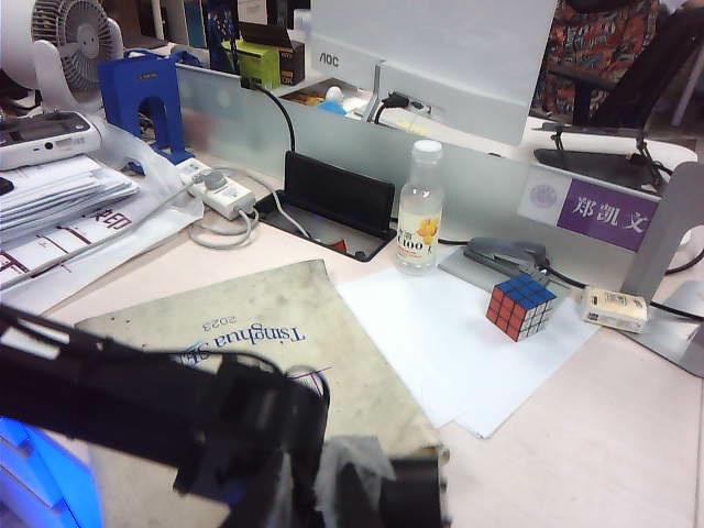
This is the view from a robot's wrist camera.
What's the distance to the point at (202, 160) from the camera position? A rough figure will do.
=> 43 inches
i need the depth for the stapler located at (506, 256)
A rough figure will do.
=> 31 inches
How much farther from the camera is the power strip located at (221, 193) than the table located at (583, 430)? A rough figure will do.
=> 13 inches
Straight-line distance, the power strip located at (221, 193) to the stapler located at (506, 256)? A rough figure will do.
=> 19 inches
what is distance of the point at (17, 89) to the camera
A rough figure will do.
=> 46 inches
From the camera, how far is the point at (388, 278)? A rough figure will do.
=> 30 inches
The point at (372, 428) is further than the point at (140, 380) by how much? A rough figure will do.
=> 11 inches
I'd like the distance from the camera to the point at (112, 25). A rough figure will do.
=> 44 inches
